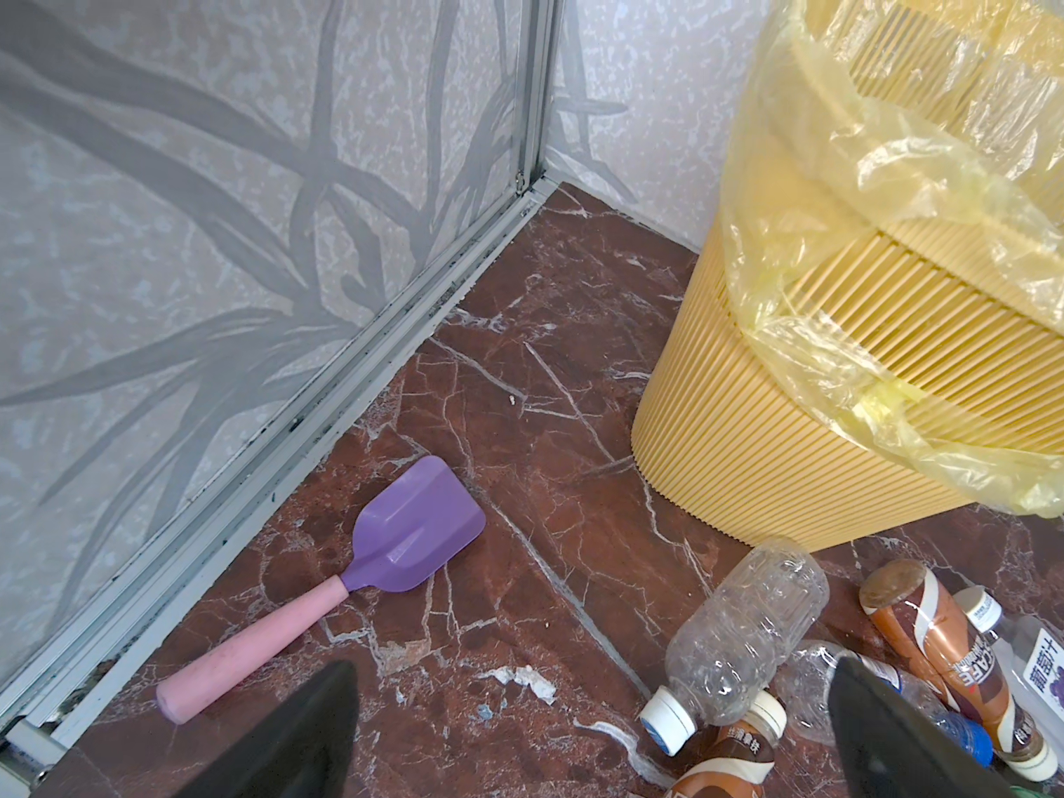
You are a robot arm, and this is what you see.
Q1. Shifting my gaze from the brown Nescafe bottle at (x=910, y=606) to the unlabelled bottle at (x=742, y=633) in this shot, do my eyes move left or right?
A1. left

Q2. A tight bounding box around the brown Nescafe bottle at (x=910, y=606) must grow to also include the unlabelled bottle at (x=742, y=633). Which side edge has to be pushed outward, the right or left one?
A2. left

